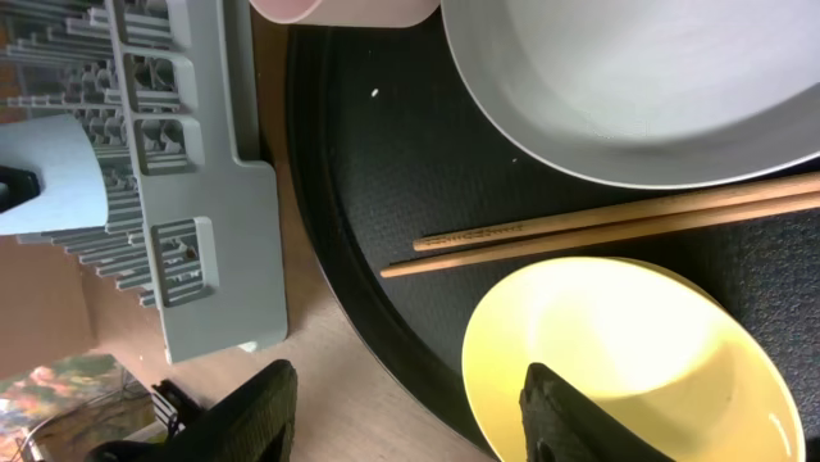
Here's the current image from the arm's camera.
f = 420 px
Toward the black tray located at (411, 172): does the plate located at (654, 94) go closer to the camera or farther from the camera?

Farther.

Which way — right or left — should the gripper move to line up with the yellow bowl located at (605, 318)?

Right.

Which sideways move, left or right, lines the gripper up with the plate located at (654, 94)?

Right.

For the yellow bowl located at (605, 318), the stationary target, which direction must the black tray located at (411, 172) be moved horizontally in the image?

Right.

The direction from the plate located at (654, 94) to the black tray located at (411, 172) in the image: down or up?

Down.

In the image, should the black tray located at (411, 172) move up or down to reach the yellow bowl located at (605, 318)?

Down.

